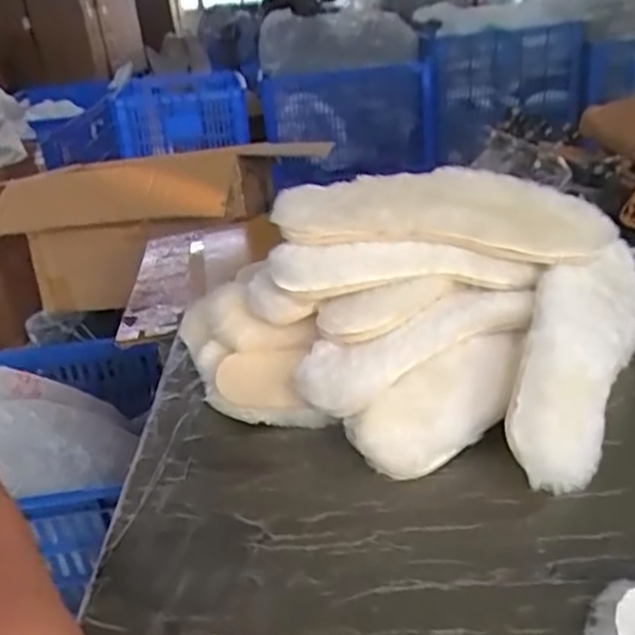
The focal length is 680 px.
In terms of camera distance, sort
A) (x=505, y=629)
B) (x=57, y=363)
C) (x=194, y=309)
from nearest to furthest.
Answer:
(x=505, y=629)
(x=194, y=309)
(x=57, y=363)

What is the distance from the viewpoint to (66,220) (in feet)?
3.854

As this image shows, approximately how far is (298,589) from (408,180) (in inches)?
12.38

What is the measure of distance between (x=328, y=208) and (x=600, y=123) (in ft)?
2.364

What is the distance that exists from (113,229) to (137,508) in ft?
2.800

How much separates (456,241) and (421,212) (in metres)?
0.035

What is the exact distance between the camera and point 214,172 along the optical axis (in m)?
1.175

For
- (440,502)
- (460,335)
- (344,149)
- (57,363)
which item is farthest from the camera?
(344,149)

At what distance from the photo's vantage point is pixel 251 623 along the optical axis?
1.207 feet

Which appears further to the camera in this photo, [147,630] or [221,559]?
[221,559]

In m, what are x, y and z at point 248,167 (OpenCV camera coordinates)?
(-0.123, -0.267, 1.212)

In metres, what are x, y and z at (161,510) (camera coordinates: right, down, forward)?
(-0.103, 0.128, 0.449)

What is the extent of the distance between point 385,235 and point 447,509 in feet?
0.680

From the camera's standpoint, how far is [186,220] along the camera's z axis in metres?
1.123

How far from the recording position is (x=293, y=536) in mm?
422

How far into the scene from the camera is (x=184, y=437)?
521 millimetres

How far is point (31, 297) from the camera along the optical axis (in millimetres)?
2251

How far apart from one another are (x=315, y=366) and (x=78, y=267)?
899 millimetres

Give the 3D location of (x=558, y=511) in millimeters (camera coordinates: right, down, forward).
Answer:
(152, 122, 426)

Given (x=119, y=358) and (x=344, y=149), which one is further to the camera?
(x=344, y=149)

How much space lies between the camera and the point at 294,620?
1.203ft

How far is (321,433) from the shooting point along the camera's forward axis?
0.513 meters

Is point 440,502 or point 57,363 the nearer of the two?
point 440,502
